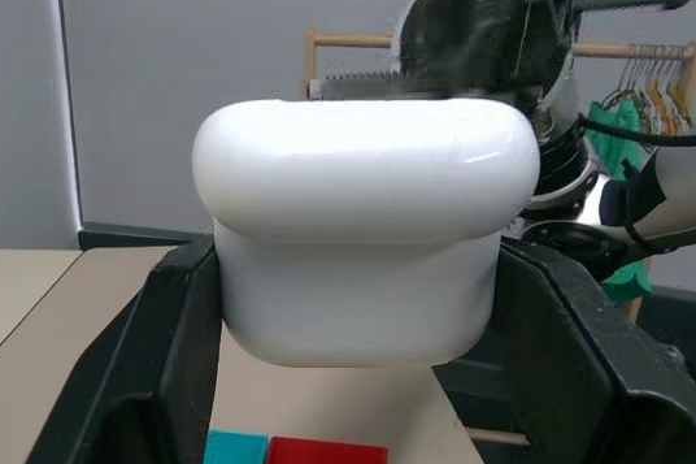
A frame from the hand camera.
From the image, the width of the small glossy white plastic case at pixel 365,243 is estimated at 4.6 cm.
